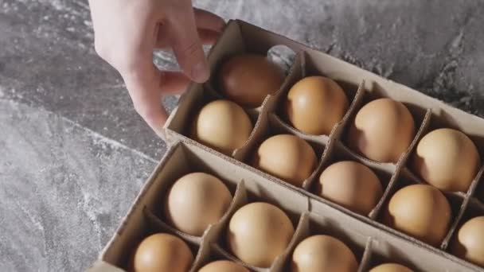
The range from the camera to the egg compartment located at <177, 174> is 73.8 centimetres.
Between the carton hole and the brown egg located at <382, 130>, the more distant from the lens is the carton hole.
The real width of the carton hole is roughly 2.3 centimetres.
